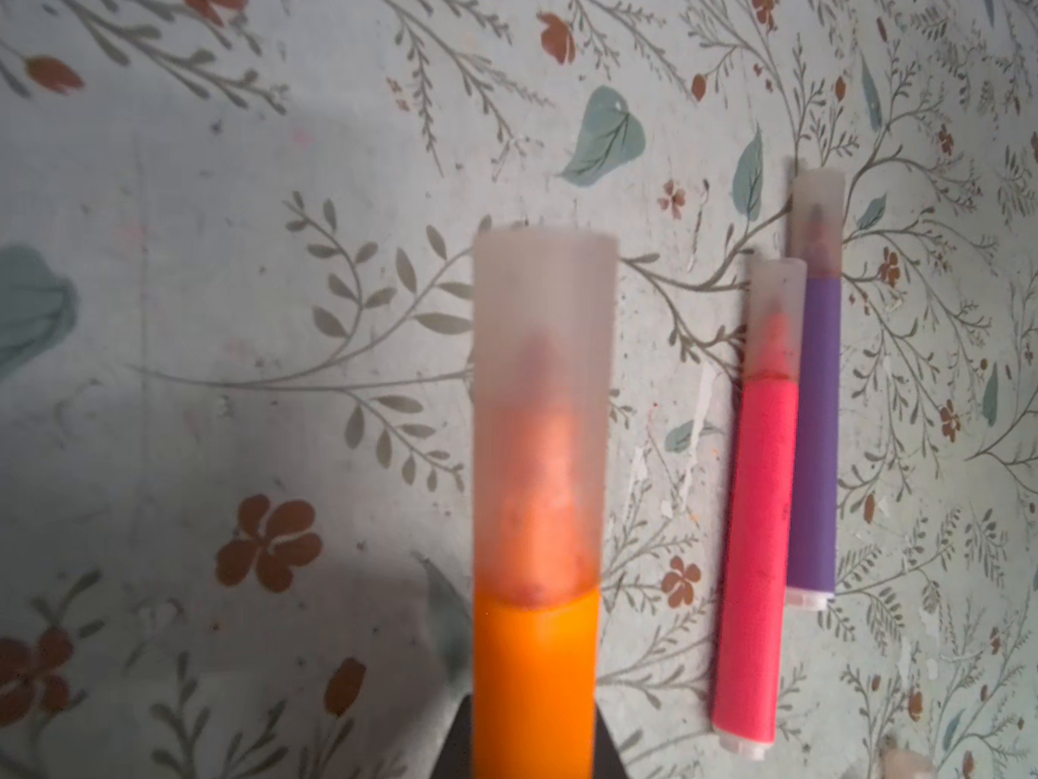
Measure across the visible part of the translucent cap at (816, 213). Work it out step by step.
Physical size ≈ 3.5 cm
Opposite edges: (814, 278), (818, 169)
Size in the image = √((818 − 814)² + (278 − 169)²) = 109 px
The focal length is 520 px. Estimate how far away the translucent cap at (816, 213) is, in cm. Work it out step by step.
Depth = focal length × physical size / size in the image = 520 × 3.5 / 109 = 16.7 cm
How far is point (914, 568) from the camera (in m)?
0.209
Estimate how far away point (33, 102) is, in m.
0.078
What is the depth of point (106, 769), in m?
0.079
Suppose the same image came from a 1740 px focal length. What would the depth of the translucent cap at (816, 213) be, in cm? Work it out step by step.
Depth = focal length × physical size / size in the image = 1740 × 3.5 / 109 = 55.9 cm
